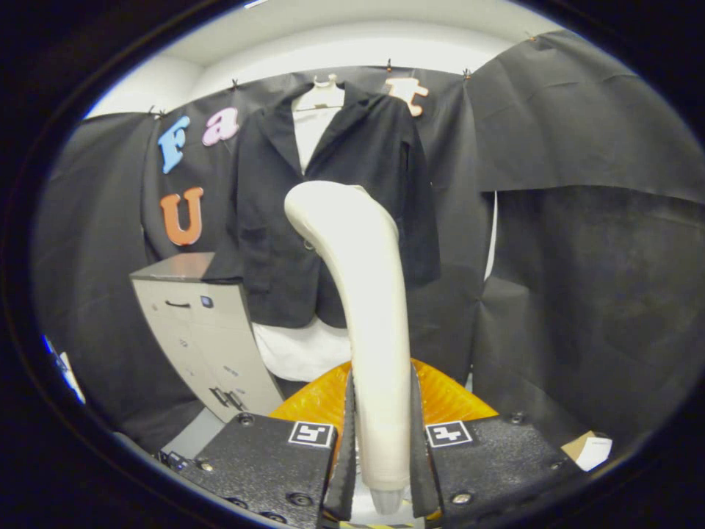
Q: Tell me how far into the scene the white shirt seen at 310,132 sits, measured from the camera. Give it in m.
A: I'd estimate 0.428 metres.
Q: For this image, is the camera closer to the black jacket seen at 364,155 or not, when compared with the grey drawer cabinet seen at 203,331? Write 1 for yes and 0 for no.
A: 1
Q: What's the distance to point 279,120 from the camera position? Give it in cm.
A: Its depth is about 41.1 centimetres.
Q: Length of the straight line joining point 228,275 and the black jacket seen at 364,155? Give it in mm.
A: Around 426 millimetres.
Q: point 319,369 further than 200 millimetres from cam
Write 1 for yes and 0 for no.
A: 1
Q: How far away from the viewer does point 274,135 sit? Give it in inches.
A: 16.2 inches or so.
